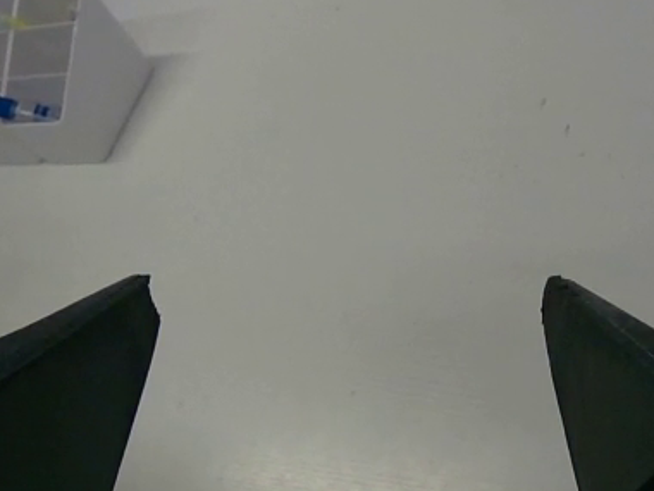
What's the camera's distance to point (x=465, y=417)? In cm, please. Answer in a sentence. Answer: The distance from the camera to point (x=465, y=417) comes out to 45.2 cm.
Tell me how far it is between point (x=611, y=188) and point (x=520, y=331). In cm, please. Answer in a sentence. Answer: The segment joining point (x=611, y=188) and point (x=520, y=331) has a length of 13.1 cm.
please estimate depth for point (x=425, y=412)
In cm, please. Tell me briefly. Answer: Measured from the camera, point (x=425, y=412) is 46.5 cm away.
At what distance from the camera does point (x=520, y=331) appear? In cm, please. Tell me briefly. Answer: Looking through the camera, point (x=520, y=331) is about 46.5 cm away.
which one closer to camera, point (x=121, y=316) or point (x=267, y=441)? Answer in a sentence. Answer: Measured from the camera, the closer of point (x=121, y=316) and point (x=267, y=441) is point (x=121, y=316).
